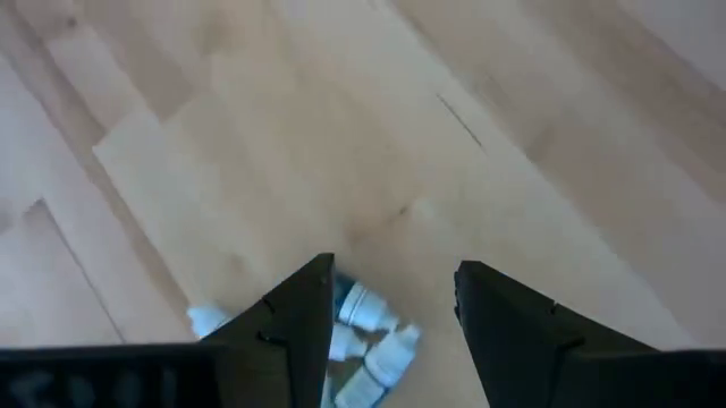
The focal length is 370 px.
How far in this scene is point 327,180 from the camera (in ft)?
0.64

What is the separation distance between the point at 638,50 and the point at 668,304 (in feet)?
0.38

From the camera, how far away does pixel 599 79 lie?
6.74 inches

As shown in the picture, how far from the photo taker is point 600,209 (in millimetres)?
167

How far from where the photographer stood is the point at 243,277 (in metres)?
0.20

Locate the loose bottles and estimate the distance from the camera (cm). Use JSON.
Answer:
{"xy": [365, 308], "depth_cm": 17.1}

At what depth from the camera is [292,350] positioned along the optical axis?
0.06m

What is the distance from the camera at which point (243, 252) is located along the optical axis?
0.661 ft

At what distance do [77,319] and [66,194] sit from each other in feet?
0.26

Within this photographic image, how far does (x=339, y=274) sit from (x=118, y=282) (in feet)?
0.45

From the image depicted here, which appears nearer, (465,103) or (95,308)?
(465,103)

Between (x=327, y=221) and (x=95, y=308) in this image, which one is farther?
(x=95, y=308)

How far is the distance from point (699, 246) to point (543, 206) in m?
0.07

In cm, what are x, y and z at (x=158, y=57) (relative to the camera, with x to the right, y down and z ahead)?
(-12.7, -9.2, 22.3)

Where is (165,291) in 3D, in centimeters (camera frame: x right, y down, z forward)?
(-11.6, 4.8, 21.0)

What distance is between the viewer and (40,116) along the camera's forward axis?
23.8cm

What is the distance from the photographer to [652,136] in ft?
0.54
